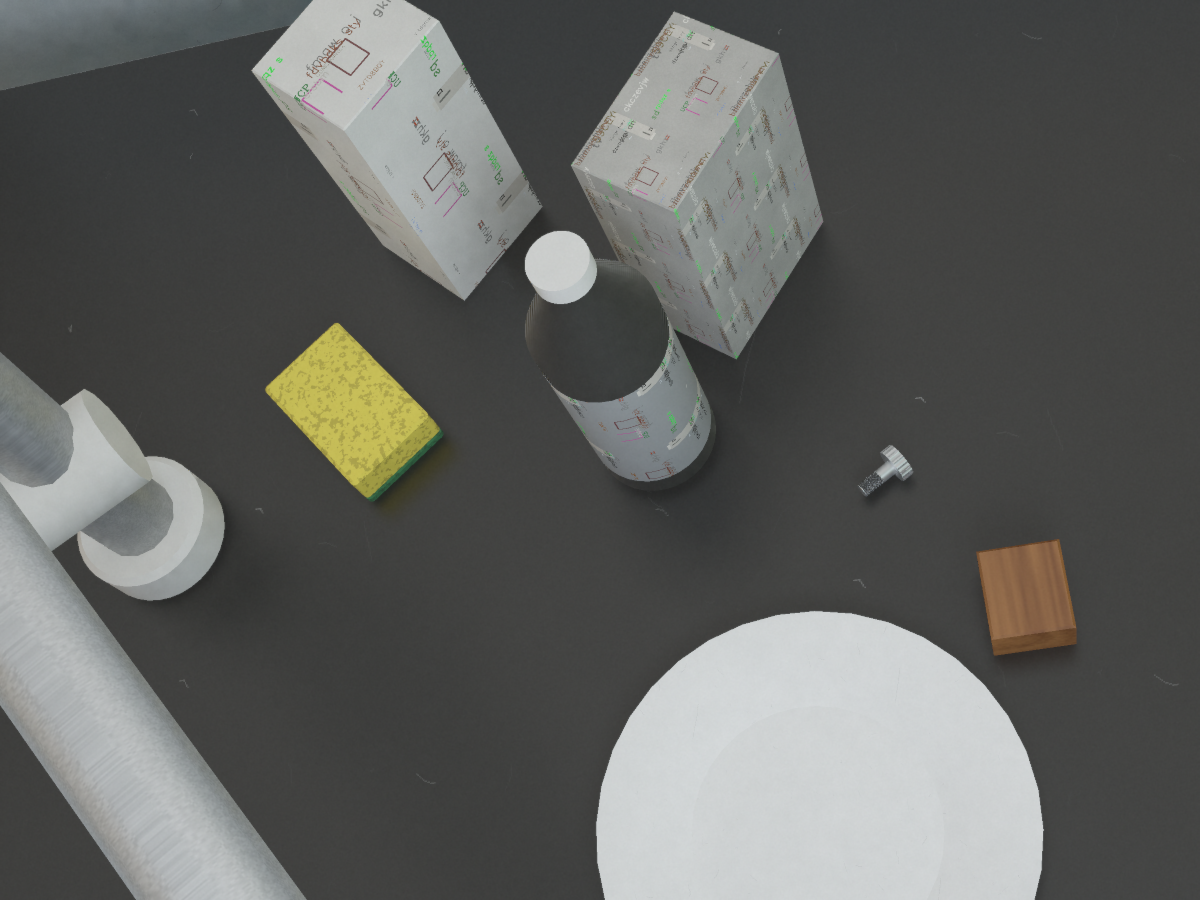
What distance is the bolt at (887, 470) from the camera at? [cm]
91.2 cm.
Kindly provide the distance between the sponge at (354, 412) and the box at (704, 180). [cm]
26.4 cm.
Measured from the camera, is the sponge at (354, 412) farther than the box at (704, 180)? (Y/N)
Y.
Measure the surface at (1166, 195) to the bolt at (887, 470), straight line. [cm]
21.7 cm.
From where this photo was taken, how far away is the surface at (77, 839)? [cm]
96.2 cm.
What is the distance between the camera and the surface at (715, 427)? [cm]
95.8 cm.
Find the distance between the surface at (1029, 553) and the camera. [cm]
85.9 cm.
